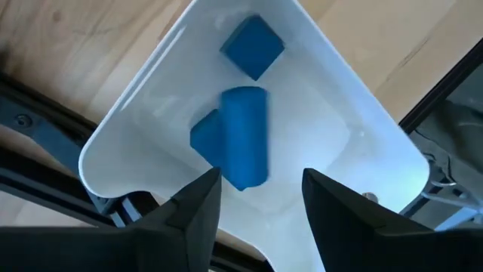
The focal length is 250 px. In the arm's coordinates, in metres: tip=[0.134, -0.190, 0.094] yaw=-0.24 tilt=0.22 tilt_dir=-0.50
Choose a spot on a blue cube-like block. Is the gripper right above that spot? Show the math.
Blue cube-like block: pixel (253, 46)
Where the gripper would land: (236, 125)
Error right in the image ≈ 0.015 m
Error up in the image ≈ 0.053 m
Image right, in the arm's axes = (cos(yaw), sin(yaw)) = (cos(-0.24), sin(-0.24)) = (0.971, -0.238)
Image up, in the arm's axes = (-sin(yaw), cos(yaw)) = (0.238, 0.971)
Move = error right · image right + error up · image up = 0.015 · (0.971, -0.238) + 0.053 · (0.238, 0.971) = (0.027, 0.048) m
Target = tip + move = (0.134, -0.190) + (0.027, 0.048) = (0.161, -0.142) m
Length of the move = √(0.027² + 0.048²) = 0.055 m
Lined up (within 0.02 m)? 0.055 ≥ 0.02, so no
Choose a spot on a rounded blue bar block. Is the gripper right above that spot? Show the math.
Rounded blue bar block: pixel (245, 143)
Where the gripper would land: (236, 125)
Error right in the image ≈ 0.007 m
Error up in the image ≈ -0.015 m
Image right, in the arm's axes = (cos(yaw), sin(yaw)) = (cos(-0.24), sin(-0.24)) = (0.971, -0.238)
Image up, in the arm's axes = (-sin(yaw), cos(yaw)) = (0.238, 0.971)
Move = error right · image right + error up · image up = 0.007 · (0.971, -0.238) + (-0.015) · (0.238, 0.971) = (0.003, -0.016) m
Target = tip + move = (0.134, -0.190) + (0.003, -0.016) = (0.137, -0.206) m
Length of the move = √(0.003² + (-0.016)²) = 0.016 m
Lined up (within 0.02 m)? 0.016 < 0.02, so yes
